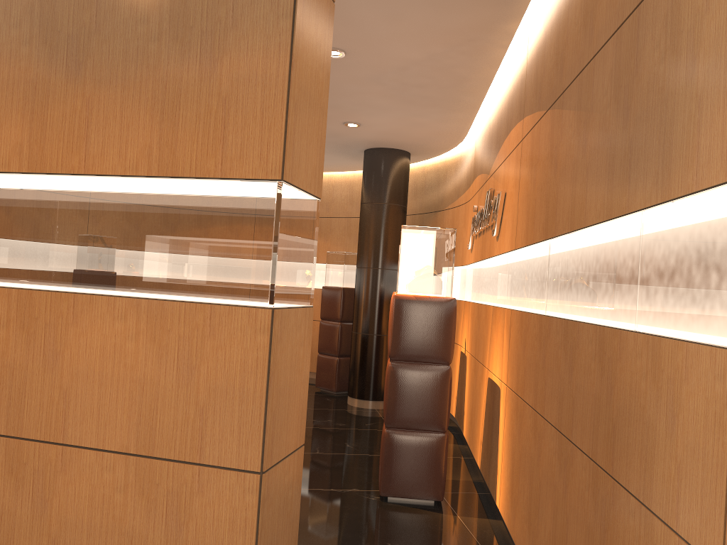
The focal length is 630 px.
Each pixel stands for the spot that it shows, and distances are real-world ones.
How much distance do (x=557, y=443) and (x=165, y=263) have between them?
6.34 ft

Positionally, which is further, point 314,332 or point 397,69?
point 314,332

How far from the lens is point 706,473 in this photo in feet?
5.09

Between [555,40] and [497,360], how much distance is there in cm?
227

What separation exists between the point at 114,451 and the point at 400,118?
5.13 metres

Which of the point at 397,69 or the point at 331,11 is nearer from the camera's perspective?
the point at 331,11

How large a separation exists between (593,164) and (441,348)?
85.5 inches

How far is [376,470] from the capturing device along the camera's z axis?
17.3ft

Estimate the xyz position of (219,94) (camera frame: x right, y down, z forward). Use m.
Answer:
(-0.47, -0.58, 2.04)

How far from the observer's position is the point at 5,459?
218 cm

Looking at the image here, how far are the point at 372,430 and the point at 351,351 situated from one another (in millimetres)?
1566

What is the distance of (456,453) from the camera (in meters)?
6.03

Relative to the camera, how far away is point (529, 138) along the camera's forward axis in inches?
158

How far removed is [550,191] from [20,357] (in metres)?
2.59

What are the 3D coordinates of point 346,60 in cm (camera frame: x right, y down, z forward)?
(-13, -168, 499)

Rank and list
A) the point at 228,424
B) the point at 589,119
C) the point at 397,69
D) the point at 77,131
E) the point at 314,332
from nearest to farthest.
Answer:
the point at 228,424, the point at 77,131, the point at 589,119, the point at 397,69, the point at 314,332

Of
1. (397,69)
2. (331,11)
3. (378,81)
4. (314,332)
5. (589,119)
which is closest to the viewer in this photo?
(331,11)

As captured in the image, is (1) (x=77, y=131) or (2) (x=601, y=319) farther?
(2) (x=601, y=319)

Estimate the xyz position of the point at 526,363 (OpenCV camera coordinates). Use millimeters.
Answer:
(949, 532, 3668)

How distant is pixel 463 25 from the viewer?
4179 mm

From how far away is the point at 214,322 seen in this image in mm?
2014

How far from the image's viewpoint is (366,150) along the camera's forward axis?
8161 mm

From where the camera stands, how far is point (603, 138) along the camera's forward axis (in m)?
2.52
